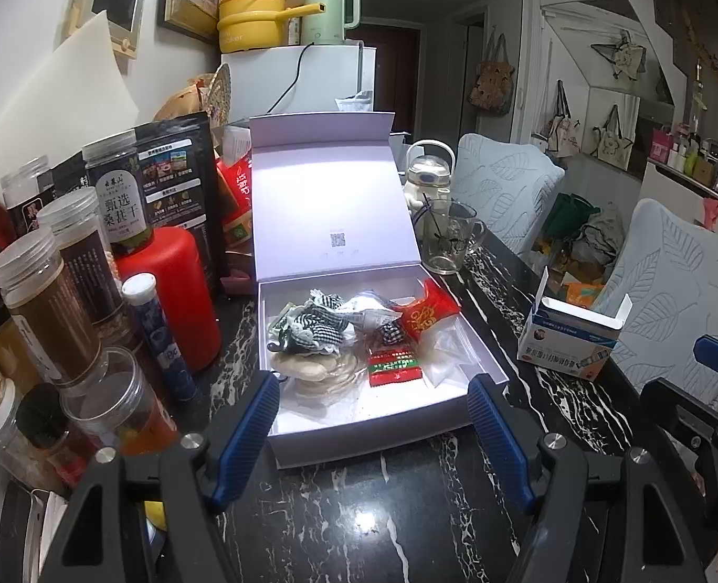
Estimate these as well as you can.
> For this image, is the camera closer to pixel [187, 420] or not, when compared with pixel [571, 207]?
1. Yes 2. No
1
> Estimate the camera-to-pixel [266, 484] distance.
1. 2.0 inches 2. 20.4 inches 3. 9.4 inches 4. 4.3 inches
3
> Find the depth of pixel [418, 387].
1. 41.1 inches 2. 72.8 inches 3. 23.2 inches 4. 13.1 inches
4
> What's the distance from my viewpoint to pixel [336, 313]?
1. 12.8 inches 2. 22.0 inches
1
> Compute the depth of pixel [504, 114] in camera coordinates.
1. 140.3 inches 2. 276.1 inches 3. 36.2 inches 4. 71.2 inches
4
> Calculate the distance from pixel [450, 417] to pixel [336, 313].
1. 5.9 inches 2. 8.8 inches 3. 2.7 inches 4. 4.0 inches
1
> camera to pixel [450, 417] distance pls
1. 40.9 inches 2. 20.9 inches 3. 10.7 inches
3
